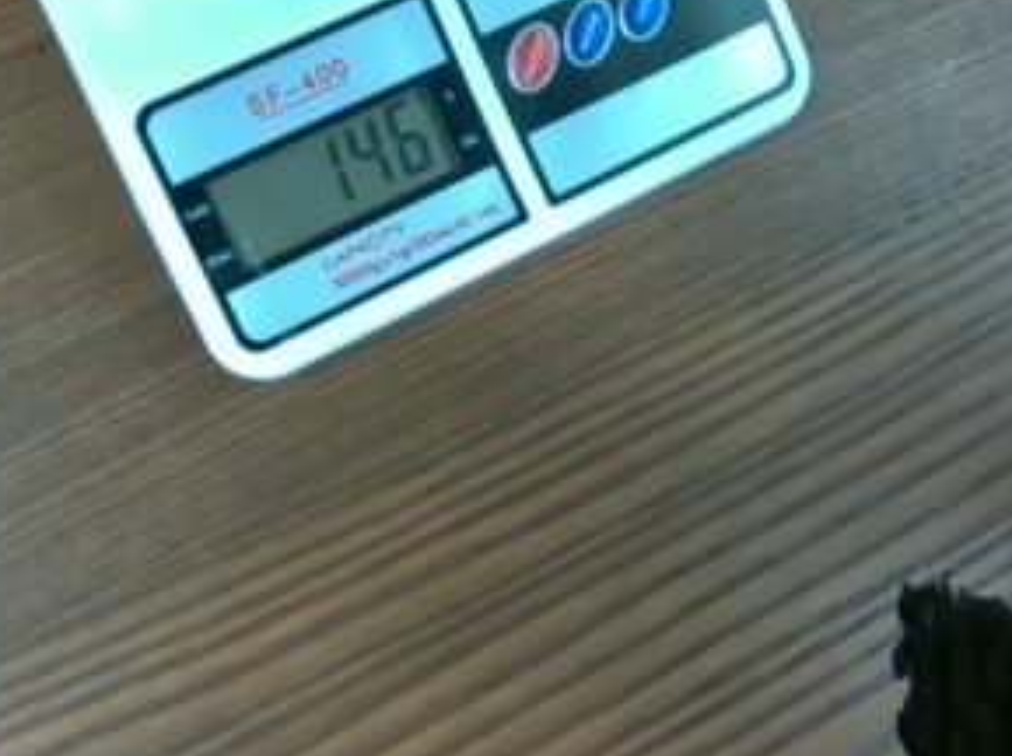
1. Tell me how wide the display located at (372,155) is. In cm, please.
2.0 cm
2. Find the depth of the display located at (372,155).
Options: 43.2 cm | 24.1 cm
24.1 cm
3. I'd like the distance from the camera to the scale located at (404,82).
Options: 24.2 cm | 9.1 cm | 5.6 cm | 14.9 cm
24.2 cm
